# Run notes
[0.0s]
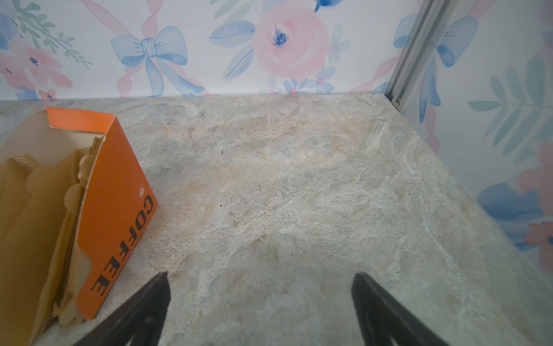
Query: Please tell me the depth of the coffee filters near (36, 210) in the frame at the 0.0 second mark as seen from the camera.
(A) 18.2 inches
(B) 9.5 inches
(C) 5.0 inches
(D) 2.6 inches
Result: (C) 5.0 inches
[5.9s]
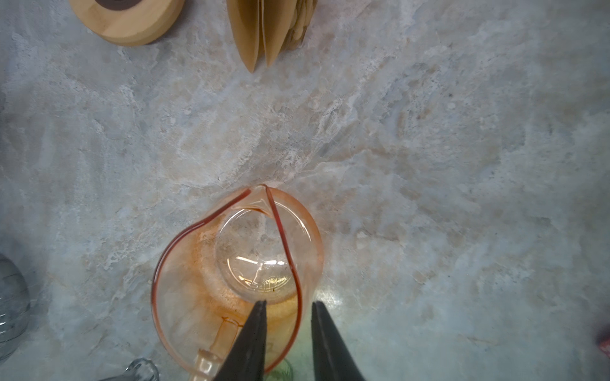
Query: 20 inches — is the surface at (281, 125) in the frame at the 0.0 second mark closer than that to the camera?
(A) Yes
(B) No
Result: (A) Yes
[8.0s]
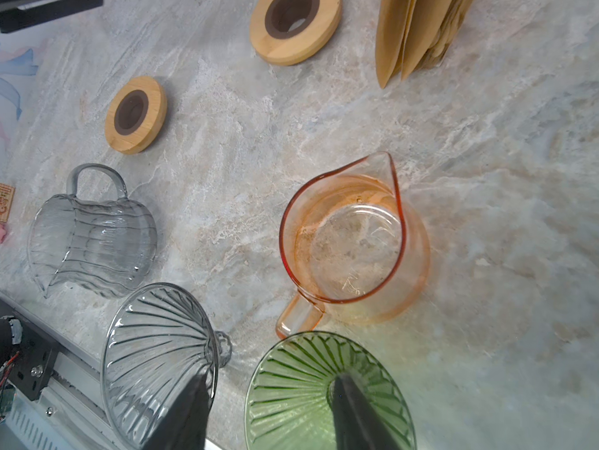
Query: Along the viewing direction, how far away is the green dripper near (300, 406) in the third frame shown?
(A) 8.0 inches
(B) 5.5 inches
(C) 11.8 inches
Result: (A) 8.0 inches
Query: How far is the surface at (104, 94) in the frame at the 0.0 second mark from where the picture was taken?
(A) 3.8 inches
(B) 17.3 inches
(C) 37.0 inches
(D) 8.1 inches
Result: (B) 17.3 inches
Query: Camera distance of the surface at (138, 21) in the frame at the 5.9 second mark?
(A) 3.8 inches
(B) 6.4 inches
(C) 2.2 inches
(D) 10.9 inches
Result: (B) 6.4 inches
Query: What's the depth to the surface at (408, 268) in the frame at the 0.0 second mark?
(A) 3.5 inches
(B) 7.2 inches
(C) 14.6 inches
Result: (B) 7.2 inches
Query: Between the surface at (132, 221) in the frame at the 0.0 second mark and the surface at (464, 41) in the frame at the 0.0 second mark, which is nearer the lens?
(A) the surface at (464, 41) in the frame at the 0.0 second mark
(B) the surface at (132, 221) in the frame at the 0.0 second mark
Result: (B) the surface at (132, 221) in the frame at the 0.0 second mark
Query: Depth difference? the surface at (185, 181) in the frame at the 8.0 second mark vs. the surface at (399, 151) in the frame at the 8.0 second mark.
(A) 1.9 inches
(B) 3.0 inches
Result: (B) 3.0 inches
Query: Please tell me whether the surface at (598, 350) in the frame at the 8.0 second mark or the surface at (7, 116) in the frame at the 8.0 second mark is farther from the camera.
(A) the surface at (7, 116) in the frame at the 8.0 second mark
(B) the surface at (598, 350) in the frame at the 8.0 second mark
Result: (A) the surface at (7, 116) in the frame at the 8.0 second mark
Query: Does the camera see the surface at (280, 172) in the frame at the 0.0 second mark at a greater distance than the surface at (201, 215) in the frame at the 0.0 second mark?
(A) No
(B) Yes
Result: (B) Yes
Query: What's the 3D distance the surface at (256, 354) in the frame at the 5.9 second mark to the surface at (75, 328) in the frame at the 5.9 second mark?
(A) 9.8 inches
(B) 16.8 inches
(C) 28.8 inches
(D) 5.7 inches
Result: (A) 9.8 inches
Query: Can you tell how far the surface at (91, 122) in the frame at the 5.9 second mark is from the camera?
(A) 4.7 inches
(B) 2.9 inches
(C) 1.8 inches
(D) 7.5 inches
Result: (D) 7.5 inches
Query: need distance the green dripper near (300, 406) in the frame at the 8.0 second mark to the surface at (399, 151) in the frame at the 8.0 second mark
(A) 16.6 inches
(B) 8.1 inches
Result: (B) 8.1 inches
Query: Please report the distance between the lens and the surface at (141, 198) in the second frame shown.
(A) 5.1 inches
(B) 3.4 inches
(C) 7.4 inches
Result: (C) 7.4 inches
